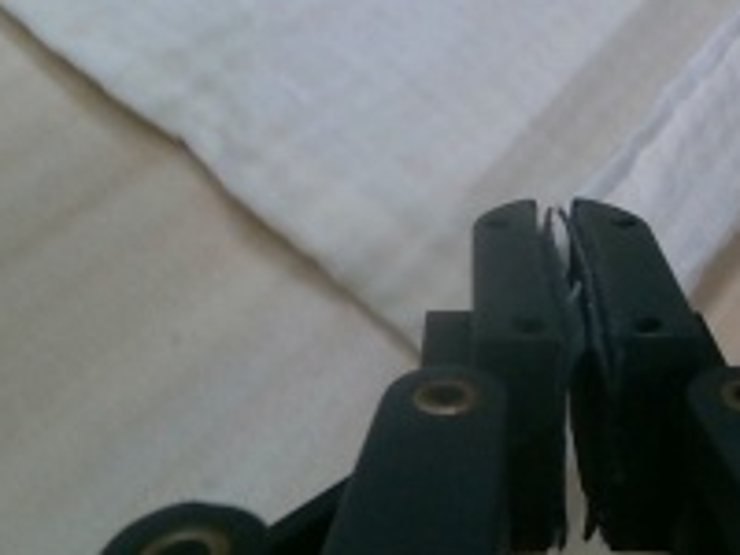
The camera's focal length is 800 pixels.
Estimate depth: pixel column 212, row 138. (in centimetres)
16
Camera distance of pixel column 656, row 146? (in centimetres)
15
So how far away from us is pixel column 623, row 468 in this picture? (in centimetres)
8
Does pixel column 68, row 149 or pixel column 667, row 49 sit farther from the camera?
pixel column 667, row 49
